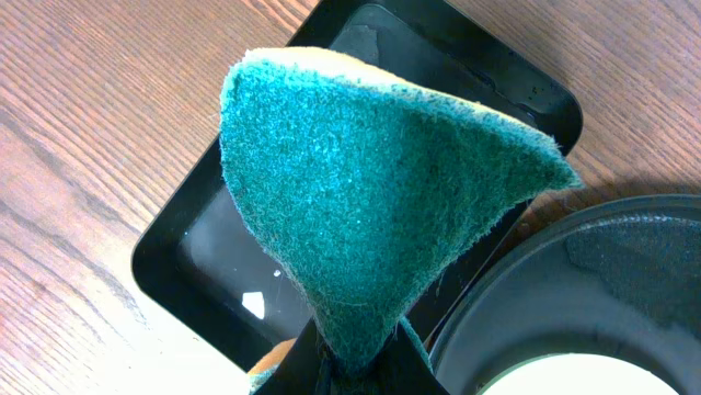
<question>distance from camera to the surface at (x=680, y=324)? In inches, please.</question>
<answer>10.3 in</answer>
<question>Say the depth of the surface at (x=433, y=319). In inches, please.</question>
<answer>10.0 in</answer>
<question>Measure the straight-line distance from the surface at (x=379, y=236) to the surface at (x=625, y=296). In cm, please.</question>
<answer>28.8 cm</answer>
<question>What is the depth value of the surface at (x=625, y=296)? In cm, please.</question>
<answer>26.2 cm</answer>
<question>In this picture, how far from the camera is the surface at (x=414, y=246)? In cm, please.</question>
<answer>6.5 cm</answer>
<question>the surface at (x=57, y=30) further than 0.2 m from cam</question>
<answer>yep</answer>
